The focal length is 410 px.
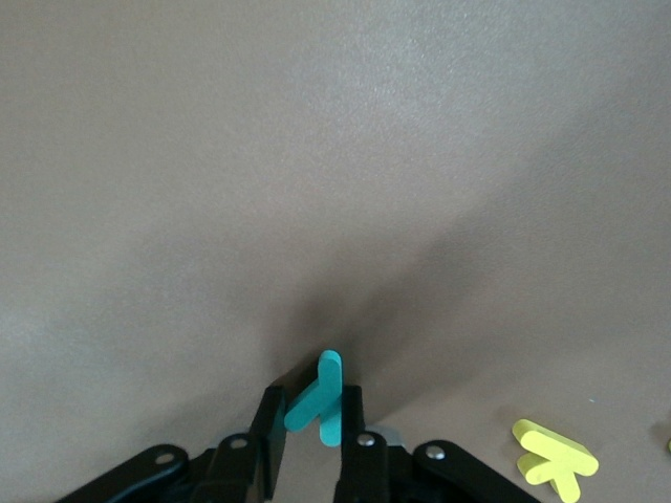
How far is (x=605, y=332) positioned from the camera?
152mm

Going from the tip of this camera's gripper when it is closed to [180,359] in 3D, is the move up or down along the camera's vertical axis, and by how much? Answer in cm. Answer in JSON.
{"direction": "up", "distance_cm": 2.3}

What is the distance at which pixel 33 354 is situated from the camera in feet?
0.501

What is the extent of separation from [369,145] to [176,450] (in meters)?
0.112

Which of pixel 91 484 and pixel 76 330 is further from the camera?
pixel 76 330

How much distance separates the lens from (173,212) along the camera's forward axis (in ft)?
0.473

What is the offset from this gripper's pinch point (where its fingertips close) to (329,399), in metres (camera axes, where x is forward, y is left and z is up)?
(-0.018, -0.007, 0.010)

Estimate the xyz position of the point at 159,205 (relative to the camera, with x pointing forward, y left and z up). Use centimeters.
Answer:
(14.4, 6.4, 1.8)

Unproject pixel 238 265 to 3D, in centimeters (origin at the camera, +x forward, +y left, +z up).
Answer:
(14.7, 3.6, -0.3)

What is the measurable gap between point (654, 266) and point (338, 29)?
141 mm

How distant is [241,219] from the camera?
0.145 m

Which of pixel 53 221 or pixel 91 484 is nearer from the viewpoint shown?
pixel 91 484

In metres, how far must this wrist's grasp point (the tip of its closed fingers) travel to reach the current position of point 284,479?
0.030

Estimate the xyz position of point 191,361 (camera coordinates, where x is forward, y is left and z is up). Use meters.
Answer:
(0.153, 0.056, -0.040)

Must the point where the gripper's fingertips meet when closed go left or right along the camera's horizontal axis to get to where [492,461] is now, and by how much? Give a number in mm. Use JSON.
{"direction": "right", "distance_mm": 71}

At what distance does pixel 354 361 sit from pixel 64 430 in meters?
0.117

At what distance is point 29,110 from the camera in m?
0.138

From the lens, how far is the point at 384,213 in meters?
0.145

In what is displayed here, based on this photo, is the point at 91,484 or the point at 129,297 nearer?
the point at 91,484

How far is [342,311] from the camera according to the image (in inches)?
5.92

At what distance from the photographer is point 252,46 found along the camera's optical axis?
135 millimetres

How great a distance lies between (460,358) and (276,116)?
11.1cm

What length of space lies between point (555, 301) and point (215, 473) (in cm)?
12.7

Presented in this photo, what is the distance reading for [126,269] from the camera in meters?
0.148

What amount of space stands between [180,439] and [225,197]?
0.097 m
